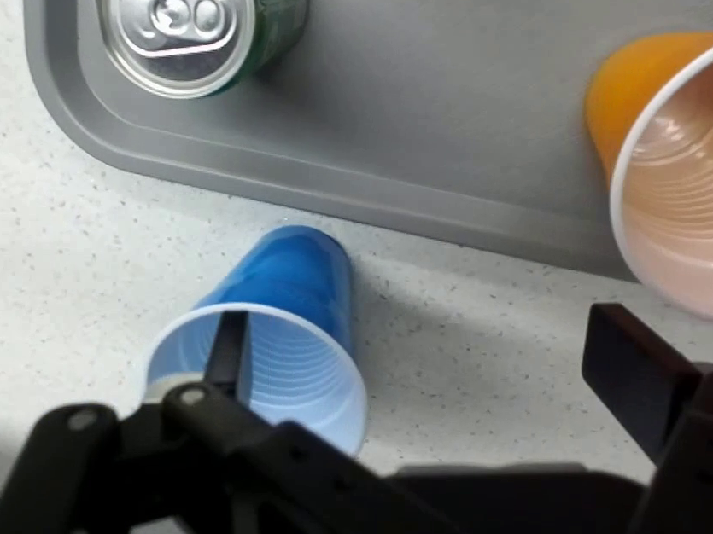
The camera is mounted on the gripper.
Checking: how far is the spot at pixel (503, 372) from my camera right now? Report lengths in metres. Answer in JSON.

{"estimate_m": 0.365}

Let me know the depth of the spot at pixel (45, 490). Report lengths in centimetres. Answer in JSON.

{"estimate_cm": 8.5}

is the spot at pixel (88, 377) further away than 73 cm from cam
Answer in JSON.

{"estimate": false}

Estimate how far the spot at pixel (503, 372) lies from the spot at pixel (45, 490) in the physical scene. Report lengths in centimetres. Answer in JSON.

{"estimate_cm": 30.9}

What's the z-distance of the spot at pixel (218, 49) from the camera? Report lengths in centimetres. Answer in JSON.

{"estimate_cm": 19.8}

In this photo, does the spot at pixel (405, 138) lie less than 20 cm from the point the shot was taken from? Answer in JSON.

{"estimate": false}

